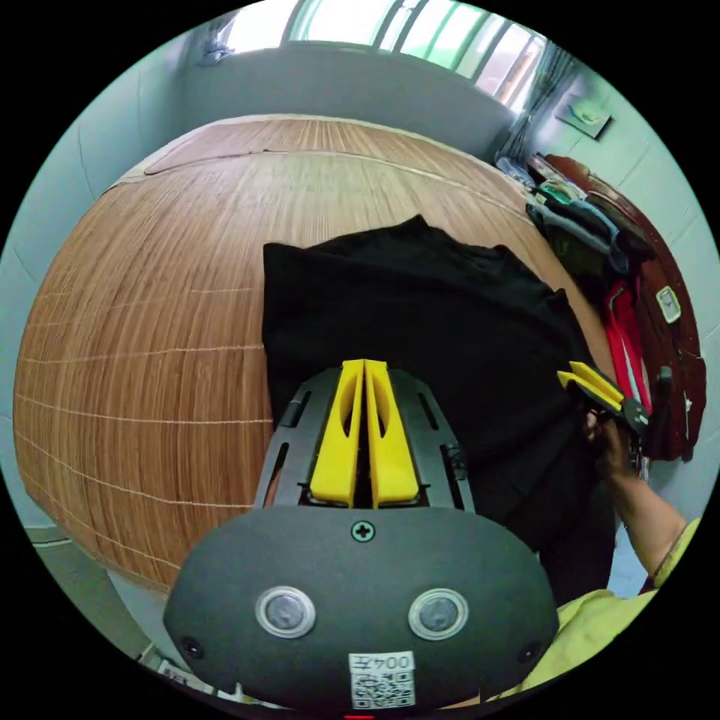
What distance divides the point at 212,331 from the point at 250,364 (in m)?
0.077

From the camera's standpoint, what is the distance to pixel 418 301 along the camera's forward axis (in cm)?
32.7

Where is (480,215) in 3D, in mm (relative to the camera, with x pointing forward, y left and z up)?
(589, -435, 552)

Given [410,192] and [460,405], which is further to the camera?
[410,192]

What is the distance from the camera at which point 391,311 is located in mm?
305

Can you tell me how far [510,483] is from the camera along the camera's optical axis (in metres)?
0.233

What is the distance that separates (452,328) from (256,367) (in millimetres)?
297

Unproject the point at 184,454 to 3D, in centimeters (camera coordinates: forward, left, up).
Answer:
(17.9, 20.5, -10.2)

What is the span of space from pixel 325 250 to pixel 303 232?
0.079 meters

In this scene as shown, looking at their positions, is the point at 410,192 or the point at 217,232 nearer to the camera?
the point at 217,232

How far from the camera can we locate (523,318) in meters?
0.399

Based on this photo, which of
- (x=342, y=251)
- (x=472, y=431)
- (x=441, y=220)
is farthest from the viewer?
(x=441, y=220)

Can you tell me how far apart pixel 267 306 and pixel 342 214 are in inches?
11.23

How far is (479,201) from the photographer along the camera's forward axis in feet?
2.181

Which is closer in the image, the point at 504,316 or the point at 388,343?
the point at 388,343

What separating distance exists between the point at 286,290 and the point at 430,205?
0.533m

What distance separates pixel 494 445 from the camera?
0.254m

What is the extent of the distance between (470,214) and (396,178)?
281mm

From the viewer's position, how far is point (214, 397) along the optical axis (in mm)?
212

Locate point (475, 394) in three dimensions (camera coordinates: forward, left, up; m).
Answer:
(0.286, -0.168, -0.043)

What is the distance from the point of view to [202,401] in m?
0.206

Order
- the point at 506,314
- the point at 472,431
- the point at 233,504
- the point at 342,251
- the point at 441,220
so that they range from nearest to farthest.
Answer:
1. the point at 233,504
2. the point at 472,431
3. the point at 342,251
4. the point at 506,314
5. the point at 441,220

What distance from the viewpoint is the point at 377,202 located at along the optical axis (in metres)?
0.431
